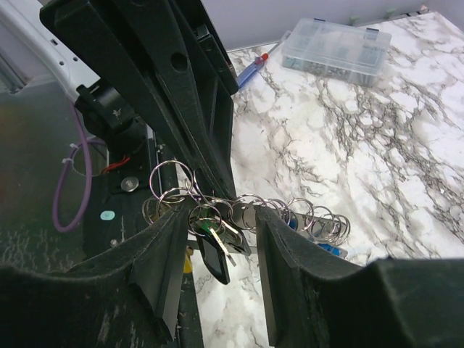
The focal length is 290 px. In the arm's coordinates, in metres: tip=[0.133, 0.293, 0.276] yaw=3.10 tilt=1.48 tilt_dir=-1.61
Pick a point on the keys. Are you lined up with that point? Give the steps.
Keys: pixel (218, 241)
Going straight down, the gripper lands at: (224, 223)
Offset right in the image ≈ -0.004 m
Offset up in the image ≈ -0.009 m
Image right, in the arm's axes = (cos(yaw), sin(yaw)) = (cos(3.10), sin(3.10)) = (-0.999, 0.042)
Image up, in the arm's axes = (-sin(yaw), cos(yaw)) = (-0.042, -0.999)
Move = offset right · image right + offset up · image up = -0.004 · (-0.999, 0.042) + (-0.009) · (-0.042, -0.999) = (0.004, 0.009) m
New position = tip + move = (0.133, 0.293) + (0.004, 0.009) = (0.137, 0.302) m
Distance to move = √(0.004² + 0.009²) = 0.010 m
Lined up (within 0.02 m)? 0.010 < 0.02, so yes
